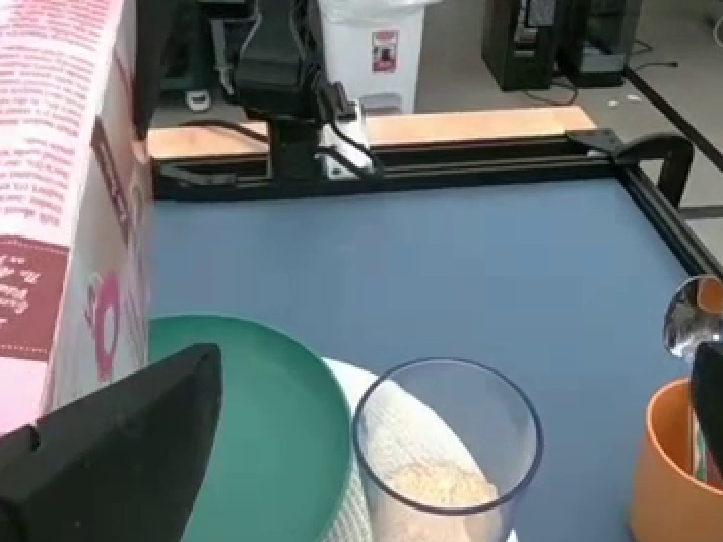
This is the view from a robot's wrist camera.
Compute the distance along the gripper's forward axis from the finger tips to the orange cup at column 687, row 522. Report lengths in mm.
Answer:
182 millimeters
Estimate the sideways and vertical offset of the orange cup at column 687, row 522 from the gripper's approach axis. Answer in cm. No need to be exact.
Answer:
right 15 centimeters / down 20 centimeters
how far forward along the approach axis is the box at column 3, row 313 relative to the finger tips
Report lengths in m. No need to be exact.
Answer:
0.06 meters
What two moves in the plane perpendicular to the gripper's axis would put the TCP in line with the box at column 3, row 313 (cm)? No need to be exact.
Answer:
left 11 centimeters / down 2 centimeters
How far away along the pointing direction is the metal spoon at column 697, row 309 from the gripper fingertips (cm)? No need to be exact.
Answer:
22 centimeters
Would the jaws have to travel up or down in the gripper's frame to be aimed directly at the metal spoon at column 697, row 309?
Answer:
down
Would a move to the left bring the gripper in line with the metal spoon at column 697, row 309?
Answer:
no
